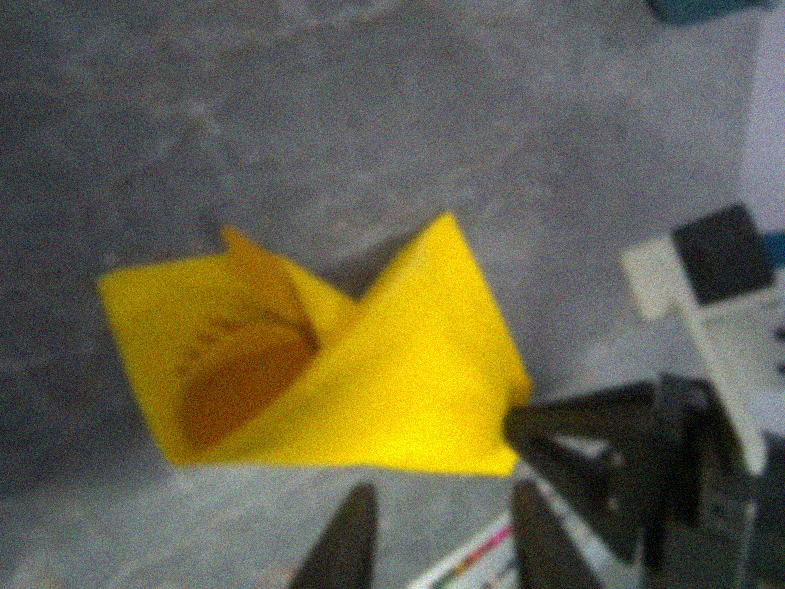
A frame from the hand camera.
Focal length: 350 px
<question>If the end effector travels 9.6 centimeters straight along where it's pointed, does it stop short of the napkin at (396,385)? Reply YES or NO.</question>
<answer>NO.</answer>
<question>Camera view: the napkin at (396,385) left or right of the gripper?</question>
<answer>Left.</answer>
